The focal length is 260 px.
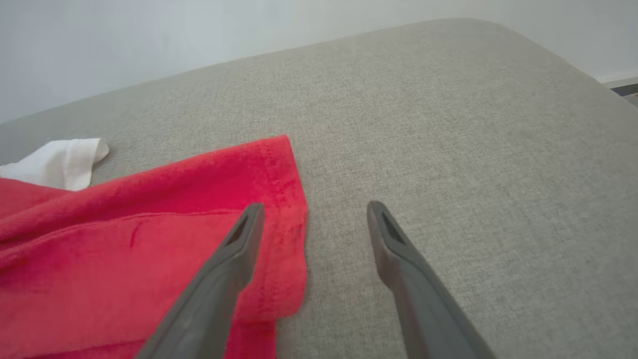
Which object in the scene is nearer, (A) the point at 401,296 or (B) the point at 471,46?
(A) the point at 401,296

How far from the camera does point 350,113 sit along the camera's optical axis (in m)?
0.212

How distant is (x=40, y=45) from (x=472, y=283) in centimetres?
65.9

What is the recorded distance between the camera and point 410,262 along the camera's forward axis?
76 millimetres

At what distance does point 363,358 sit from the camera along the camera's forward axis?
0.104m

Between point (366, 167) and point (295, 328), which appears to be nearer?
point (295, 328)

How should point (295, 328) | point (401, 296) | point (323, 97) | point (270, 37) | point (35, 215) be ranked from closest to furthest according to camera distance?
point (401, 296), point (295, 328), point (35, 215), point (323, 97), point (270, 37)

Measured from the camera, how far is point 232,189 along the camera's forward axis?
0.161 metres

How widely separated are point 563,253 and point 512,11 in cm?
55.2

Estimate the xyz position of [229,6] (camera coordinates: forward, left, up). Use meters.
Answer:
(0.427, 0.140, 0.270)

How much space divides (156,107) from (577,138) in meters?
0.353

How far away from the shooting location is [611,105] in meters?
0.190

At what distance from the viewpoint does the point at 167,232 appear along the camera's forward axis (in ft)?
0.476

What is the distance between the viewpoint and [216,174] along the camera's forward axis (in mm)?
157

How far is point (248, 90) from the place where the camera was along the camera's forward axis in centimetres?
25.8

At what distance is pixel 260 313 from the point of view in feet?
0.379

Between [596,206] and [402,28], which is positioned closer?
[596,206]

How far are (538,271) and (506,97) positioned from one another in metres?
0.147

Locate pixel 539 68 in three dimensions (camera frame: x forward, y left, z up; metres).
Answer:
(0.236, -0.203, 0.103)

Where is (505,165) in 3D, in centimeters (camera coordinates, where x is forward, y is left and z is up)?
(15.9, -11.7, 0.9)

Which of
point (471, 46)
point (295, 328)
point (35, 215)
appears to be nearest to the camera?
point (295, 328)

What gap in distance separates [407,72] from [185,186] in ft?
0.693

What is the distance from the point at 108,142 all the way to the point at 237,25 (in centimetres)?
31.1
